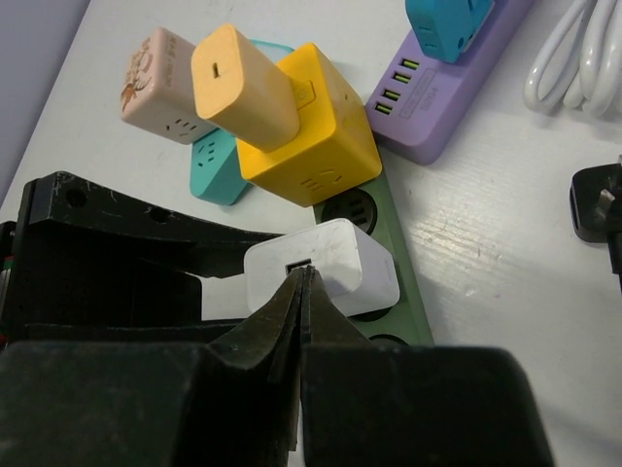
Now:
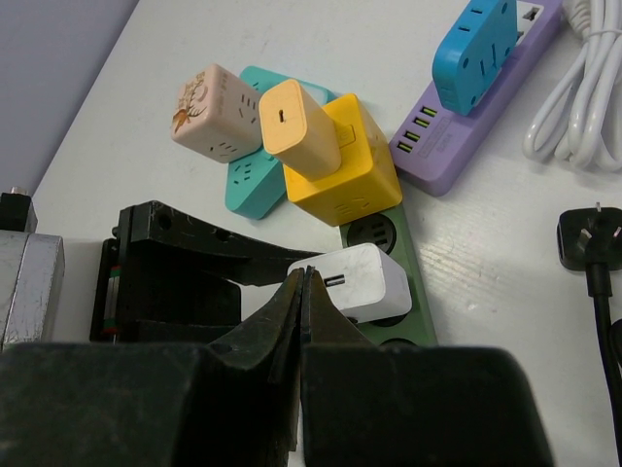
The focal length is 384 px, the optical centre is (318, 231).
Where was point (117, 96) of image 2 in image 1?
[82, 83]
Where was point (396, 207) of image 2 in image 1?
[376, 180]
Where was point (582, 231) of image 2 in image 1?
[602, 192]
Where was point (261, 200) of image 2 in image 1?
[229, 183]
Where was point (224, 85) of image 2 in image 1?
[172, 51]
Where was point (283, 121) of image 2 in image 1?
[217, 76]
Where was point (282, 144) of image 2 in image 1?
[216, 105]
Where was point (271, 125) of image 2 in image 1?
[204, 82]
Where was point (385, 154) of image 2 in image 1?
[357, 116]
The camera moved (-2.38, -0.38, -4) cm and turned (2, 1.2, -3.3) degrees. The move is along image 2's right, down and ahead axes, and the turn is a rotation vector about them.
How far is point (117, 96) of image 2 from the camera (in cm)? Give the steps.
Match in image 1: (82, 83)
Lens distortion: small
Corrected for the turn = (82, 83) rotated by (-2, -1.2, 3.3) degrees = (83, 83)
Disparity in x = 83 − 117 = -34 px
Pixels from centre = 83 − 318 = -235 px
Depth = (focal length × move right − pixels from centre × move ahead) ÷ disparity = (384 × (-2.38) − (-235) × (-4)) ÷ (-34) = (-913.92 − 940) ÷ (-34) = -1853.92 ÷ (-34) = 54.5 cm
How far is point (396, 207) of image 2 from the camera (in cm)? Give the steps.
Match in image 1: (376, 180)
Lens distortion: small
Corrected for the turn = (376, 180) rotated by (-2, -1.2, 3.3) degrees = (370, 197)
Disparity in x = 370 − 396 = -26 px
Pixels from centre = 370 − 318 = 52 px
Depth = (focal length × move right − pixels from centre × move ahead) ÷ disparity = (384 × (-2.38) − 52 × (-4)) ÷ (-26) = (-913.92 − (-208)) ÷ (-26) = -705.92 ÷ (-26) = 27.2 cm
